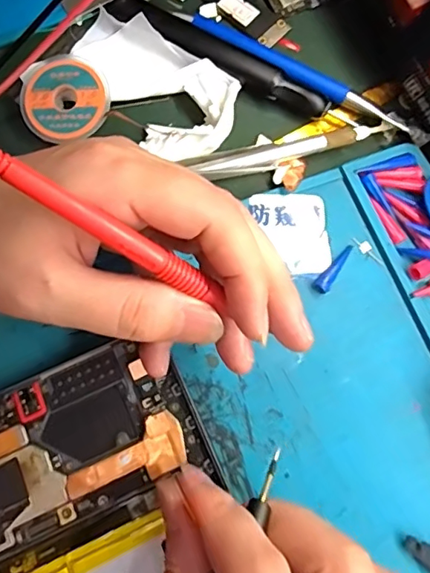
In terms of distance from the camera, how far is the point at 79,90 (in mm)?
237

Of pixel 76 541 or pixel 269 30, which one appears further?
pixel 269 30

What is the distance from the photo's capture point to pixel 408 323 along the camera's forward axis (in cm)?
26.1

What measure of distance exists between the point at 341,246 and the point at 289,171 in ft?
0.141

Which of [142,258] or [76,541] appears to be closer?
[142,258]

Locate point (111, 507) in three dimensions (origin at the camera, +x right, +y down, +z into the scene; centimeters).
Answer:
(-4.5, 8.5, 23.2)

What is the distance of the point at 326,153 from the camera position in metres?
0.264

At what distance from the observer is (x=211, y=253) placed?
0.574 feet

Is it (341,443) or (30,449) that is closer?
(30,449)

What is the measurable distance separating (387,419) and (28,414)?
153mm

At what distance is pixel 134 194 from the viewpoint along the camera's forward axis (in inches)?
6.43

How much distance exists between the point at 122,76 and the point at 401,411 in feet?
0.658

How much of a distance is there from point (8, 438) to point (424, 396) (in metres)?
0.179

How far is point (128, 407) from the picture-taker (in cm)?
23.9

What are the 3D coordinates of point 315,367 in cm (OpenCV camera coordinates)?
(4.1, 3.1, 25.5)

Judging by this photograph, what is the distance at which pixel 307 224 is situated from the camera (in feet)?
0.851

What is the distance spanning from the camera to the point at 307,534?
0.662 ft

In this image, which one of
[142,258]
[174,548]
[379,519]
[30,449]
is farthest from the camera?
[379,519]

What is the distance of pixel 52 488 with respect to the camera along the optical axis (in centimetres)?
22.7

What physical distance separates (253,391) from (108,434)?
0.215ft

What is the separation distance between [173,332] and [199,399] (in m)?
0.070

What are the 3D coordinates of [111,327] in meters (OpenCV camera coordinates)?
(-0.035, 0.012, 0.176)

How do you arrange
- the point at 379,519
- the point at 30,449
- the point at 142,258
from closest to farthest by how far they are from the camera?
the point at 142,258 < the point at 30,449 < the point at 379,519
